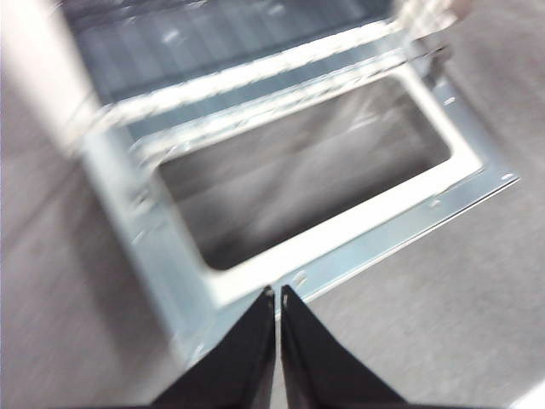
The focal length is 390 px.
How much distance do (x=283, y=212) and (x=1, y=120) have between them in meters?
0.225

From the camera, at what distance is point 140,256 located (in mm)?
238

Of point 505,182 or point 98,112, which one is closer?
point 98,112

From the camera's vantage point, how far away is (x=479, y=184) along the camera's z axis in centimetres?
30.8

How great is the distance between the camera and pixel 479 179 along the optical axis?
1.019ft

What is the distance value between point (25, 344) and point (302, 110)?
271mm

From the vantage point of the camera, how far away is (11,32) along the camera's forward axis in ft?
0.551

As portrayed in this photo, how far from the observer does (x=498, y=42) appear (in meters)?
0.437

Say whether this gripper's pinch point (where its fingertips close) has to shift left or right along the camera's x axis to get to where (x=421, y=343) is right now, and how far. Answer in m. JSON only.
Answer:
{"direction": "right", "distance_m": 0.108}

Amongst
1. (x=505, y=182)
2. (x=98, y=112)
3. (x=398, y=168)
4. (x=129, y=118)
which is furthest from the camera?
(x=398, y=168)

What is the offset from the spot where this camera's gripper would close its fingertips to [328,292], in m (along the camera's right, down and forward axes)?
(0.038, 0.040, 0.162)

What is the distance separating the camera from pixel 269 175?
318 mm

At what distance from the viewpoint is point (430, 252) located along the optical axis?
324 millimetres

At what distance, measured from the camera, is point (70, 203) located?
10.99 inches

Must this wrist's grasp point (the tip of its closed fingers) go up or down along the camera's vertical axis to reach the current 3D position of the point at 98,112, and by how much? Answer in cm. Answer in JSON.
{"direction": "up", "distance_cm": 8.3}

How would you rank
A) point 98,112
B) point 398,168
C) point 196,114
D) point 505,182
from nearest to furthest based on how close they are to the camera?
point 98,112, point 196,114, point 505,182, point 398,168

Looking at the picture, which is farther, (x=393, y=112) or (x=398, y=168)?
(x=393, y=112)

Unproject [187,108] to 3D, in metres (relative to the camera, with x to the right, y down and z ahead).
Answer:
(-0.065, -0.069, 0.278)

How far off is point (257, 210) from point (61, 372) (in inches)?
6.58

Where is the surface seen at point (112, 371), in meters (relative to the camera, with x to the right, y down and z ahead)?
(-0.105, 0.106, 0.246)

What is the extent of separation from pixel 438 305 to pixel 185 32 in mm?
299

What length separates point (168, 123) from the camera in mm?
279

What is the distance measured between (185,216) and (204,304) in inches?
3.26

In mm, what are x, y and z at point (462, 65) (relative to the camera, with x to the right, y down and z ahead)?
(195, -148, 412)

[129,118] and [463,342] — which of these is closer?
[129,118]

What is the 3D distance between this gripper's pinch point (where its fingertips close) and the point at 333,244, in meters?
0.138

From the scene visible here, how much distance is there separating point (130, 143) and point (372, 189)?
0.644 ft
